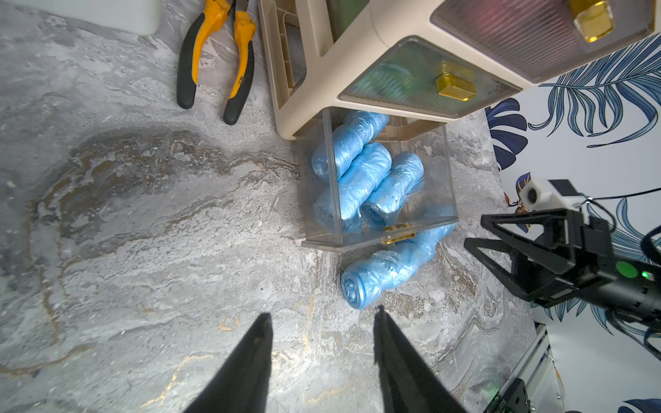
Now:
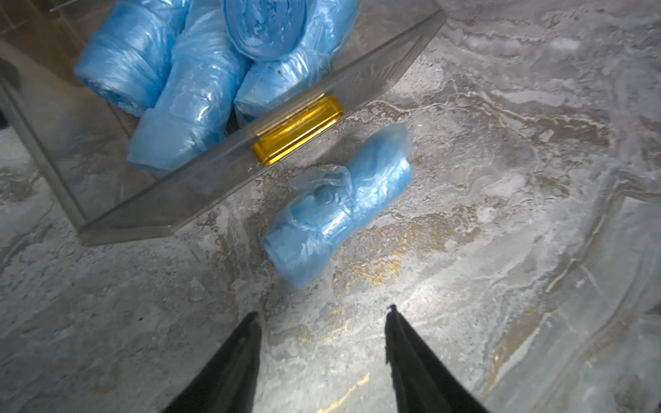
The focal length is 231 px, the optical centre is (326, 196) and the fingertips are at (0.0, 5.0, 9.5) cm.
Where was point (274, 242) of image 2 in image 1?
[362, 279]
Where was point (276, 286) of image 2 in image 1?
[334, 302]
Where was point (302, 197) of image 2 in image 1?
[379, 261]
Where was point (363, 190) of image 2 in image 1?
[402, 271]
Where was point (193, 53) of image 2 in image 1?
[367, 171]
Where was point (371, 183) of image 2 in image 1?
[407, 269]
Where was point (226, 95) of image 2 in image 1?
[367, 195]
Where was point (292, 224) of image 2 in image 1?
[373, 273]
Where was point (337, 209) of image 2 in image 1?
[390, 275]
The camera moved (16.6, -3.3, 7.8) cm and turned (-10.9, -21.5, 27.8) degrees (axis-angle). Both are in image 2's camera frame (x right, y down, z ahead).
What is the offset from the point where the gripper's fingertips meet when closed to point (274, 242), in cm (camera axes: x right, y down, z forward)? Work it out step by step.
Match in image 1: (362, 279)
Lens distortion: small
Corrected for the turn = (362, 279) rotated by (10.9, 21.5, -27.8) degrees = (485, 191)
Parallax in x = 485 − 274 = 211 px
Pixels from centre = 485 − 326 = 159 px
Depth = (focal length × move right − pixels from centre × move ahead) / parallax = (231 × 16.6 − 159 × 7.8) / 211 = (3834.6 − 1240.2) / 211 = 2594.4 / 211 = 12.3 cm
Right of the camera ≈ -2.7 cm
Down from the camera ≈ 2.3 cm
Offset = (right, down, depth) − fingertips = (-2.7, 2.3, 12.3) − (0.0, 5.0, 9.5) = (-2.7, -2.7, 2.8) cm
Would the fingertips close on that exact spot? no
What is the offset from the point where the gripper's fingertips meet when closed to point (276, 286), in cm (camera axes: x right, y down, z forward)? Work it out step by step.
Match in image 1: (334, 302)
Lens distortion: small
Corrected for the turn = (334, 302) rotated by (10.9, 21.5, -27.8) degrees = (463, 225)
Parallax in x = 463 − 276 = 187 px
Pixels from centre = 463 − 326 = 137 px
Depth = (focal length × move right − pixels from centre × move ahead) / parallax = (231 × 16.6 − 137 × 7.8) / 187 = (3834.6 − 1068.6) / 187 = 2766 / 187 = 14.8 cm
Right of the camera ≈ -3.1 cm
Down from the camera ≈ 5.4 cm
Offset = (right, down, depth) − fingertips = (-3.1, 5.4, 14.8) − (0.0, 5.0, 9.5) = (-3.1, 0.4, 5.3) cm
Would the fingertips close on that exact spot? no
